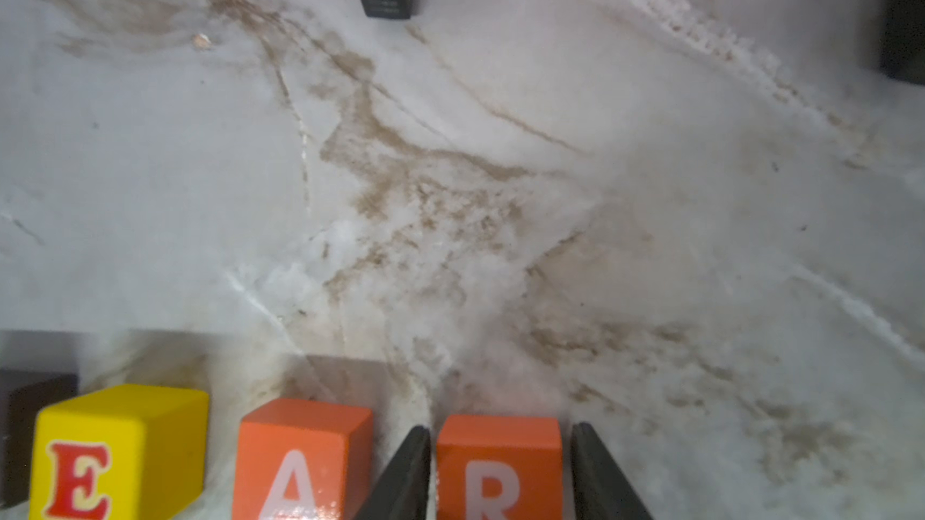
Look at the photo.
How far is the block seen at column 297, row 477 from the fingertips, broken down into sideways, up-down and forward-back?
Answer:
2.0 inches to the left, 0.1 inches down and 0.3 inches back, relative to the hand.
